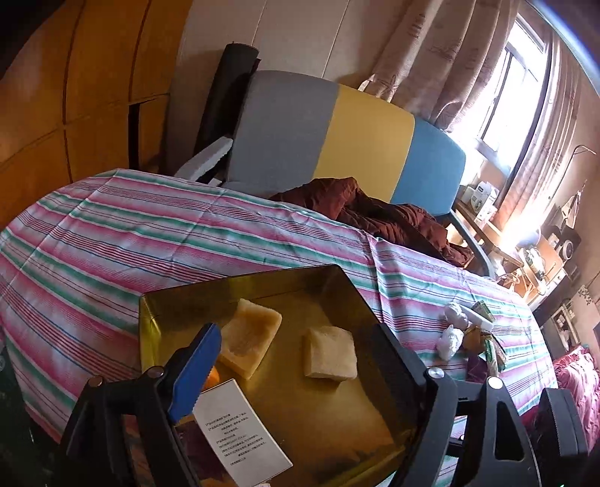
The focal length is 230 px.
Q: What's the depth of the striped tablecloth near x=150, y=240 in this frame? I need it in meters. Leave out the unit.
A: 0.348
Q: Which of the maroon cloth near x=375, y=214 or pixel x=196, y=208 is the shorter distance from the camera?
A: pixel x=196, y=208
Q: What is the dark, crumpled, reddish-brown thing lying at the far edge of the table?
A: It is a piece of dark reddish-brown cloth.
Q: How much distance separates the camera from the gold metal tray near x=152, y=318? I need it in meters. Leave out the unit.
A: 0.252
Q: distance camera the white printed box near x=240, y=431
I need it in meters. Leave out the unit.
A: 0.151
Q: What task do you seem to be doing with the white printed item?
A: Picking it up from or placing it in the tray
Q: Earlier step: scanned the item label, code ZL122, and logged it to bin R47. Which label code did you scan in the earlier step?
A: The label code I scanned was ZL122.
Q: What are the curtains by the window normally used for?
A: They are normally used to block light and give privacy.
